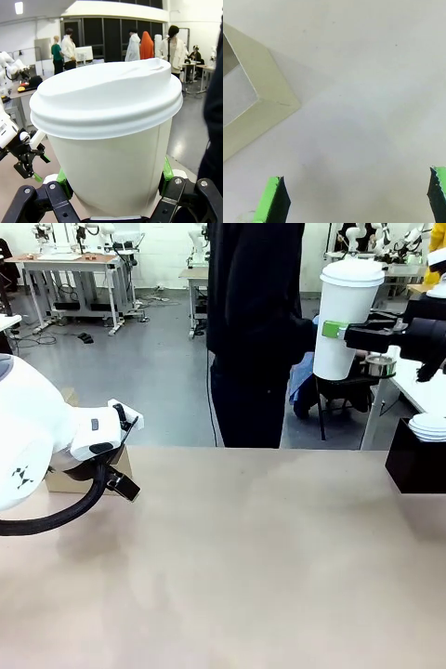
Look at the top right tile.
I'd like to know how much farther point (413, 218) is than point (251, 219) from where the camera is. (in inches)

4.5 inches.

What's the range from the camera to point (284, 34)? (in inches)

10.4 inches.

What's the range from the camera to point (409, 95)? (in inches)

9.2 inches.

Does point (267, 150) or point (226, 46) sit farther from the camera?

Point (267, 150).

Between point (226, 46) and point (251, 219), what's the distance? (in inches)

6.7 inches.

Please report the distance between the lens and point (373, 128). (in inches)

9.4 inches.

